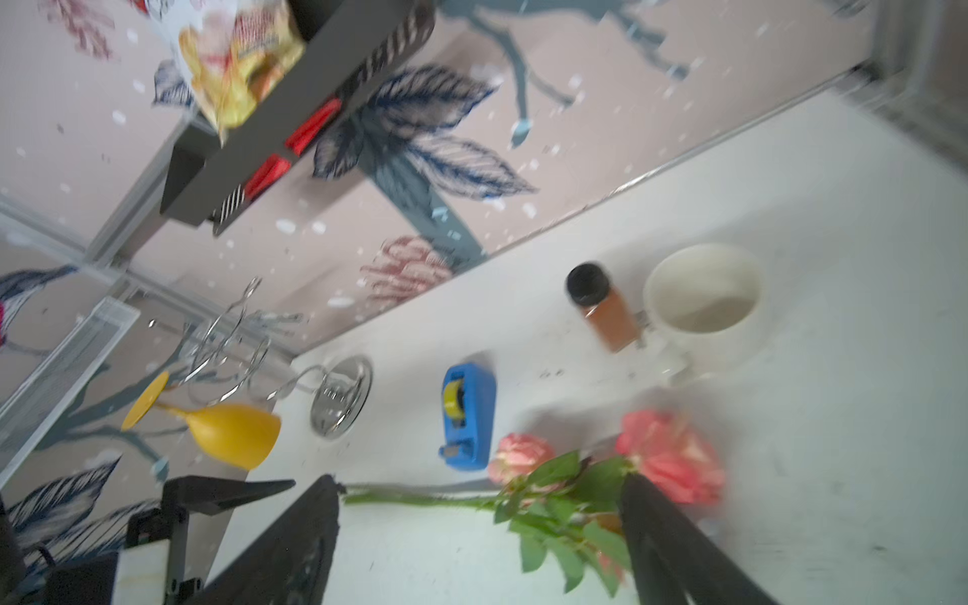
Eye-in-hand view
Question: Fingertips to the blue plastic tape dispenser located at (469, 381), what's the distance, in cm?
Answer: 34.2

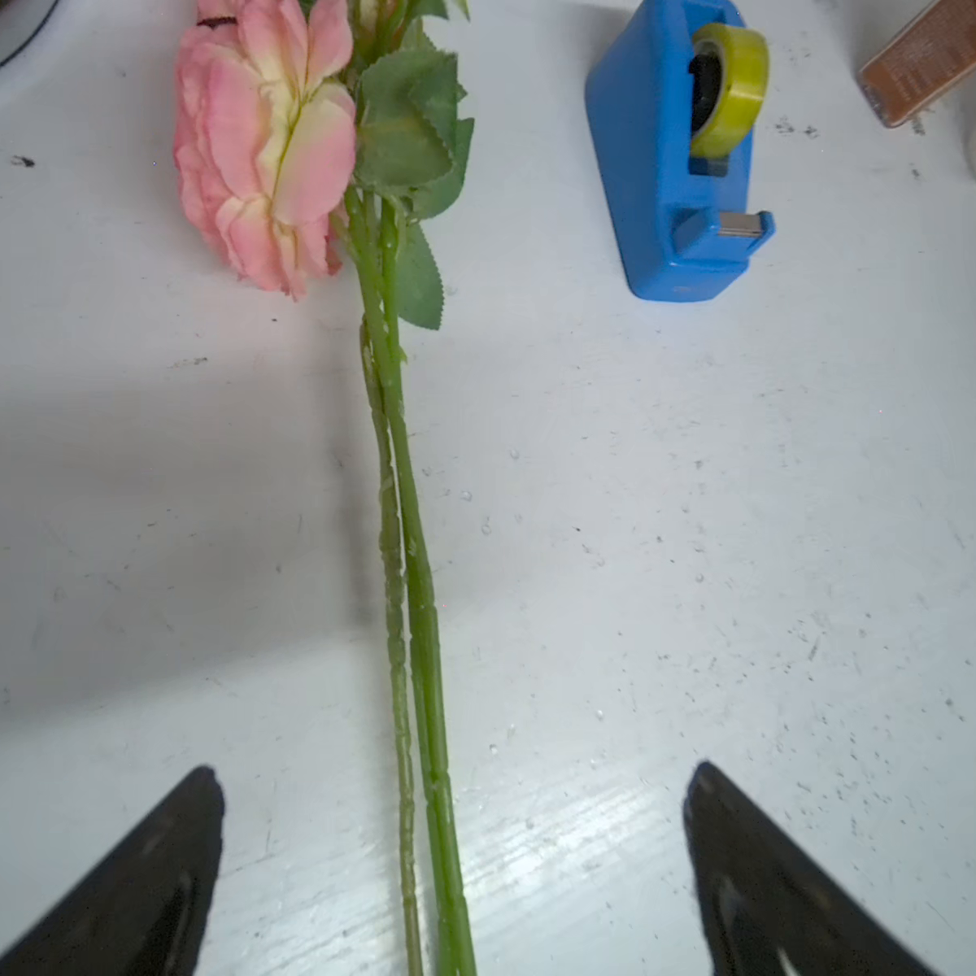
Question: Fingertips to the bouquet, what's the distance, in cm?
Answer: 15.2

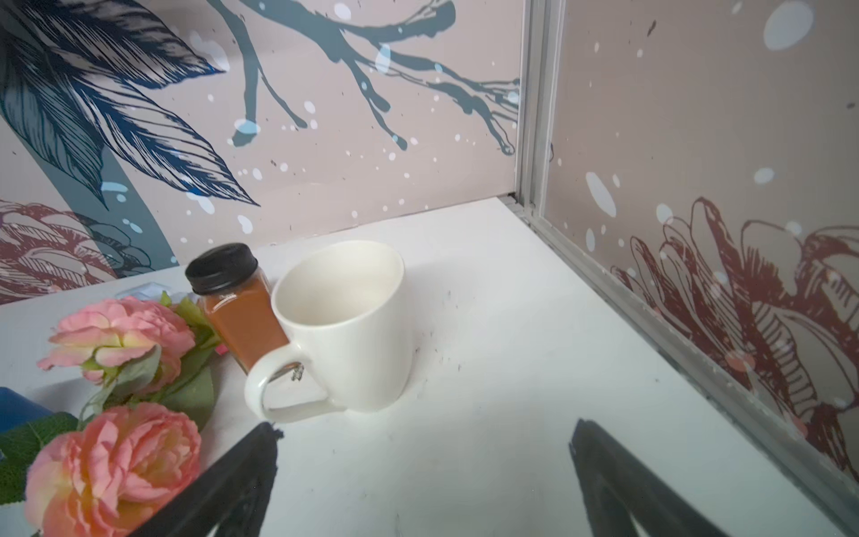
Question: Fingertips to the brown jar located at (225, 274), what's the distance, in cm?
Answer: 18.4

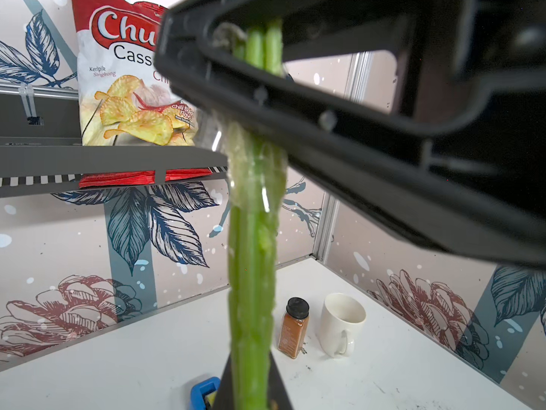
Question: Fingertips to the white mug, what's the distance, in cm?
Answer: 44.9

